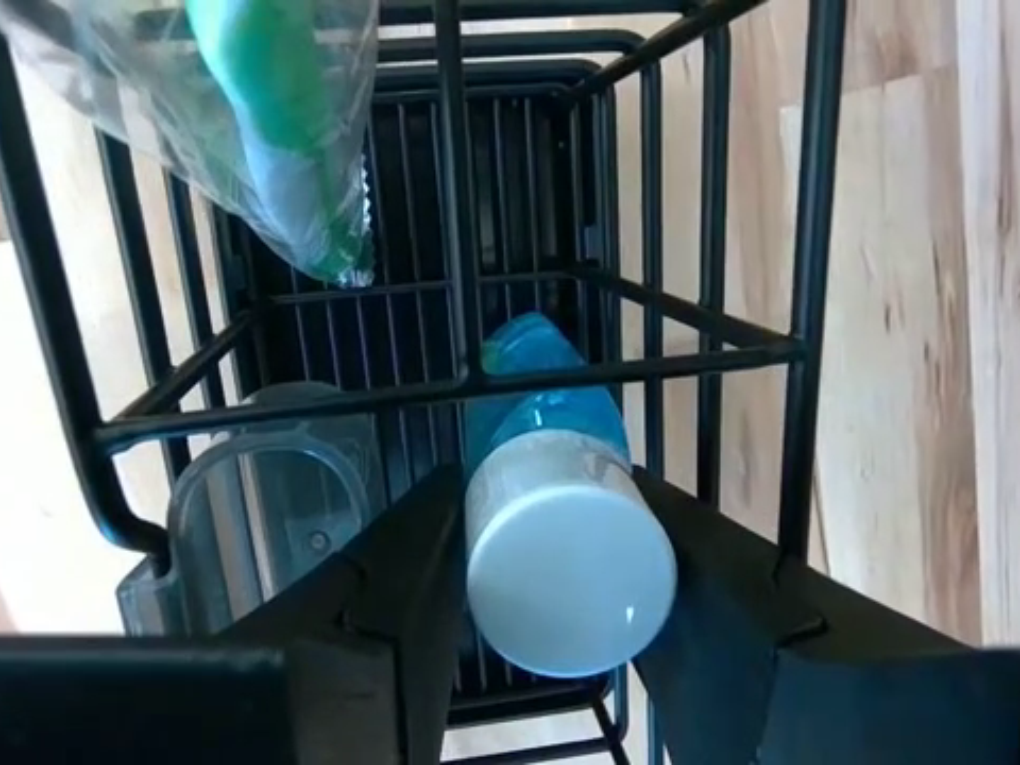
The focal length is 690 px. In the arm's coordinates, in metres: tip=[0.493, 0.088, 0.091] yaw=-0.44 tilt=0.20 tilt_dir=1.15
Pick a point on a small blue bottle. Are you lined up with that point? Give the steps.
Small blue bottle: at (553, 530)
Going straight down, the gripper lands at: (542, 508)
Offset right in the picture ≈ -0.001 m
Offset up in the picture ≈ 0.009 m (measured in the arm's xy plane; from this camera angle, the point appears below the landing spot)
Picture right, in the arm's axes = (cos(yaw), sin(yaw)) = (cos(-0.44), sin(-0.44)) = (0.905, -0.426)
Picture up, in the arm's axes = (-sin(yaw), cos(yaw)) = (0.426, 0.905)
Move = offset right × picture right + offset up × picture up = -0.001 × (0.905, -0.426) + 0.009 × (0.426, 0.905) = (0.003, 0.009) m
Goal = tip + move = (0.493, 0.088) + (0.003, 0.009) = (0.496, 0.097) m
Distance to move = √(0.003² + 0.009²) = 0.009 m
Lined up (within 0.02 m)? 0.009 < 0.02, so yes
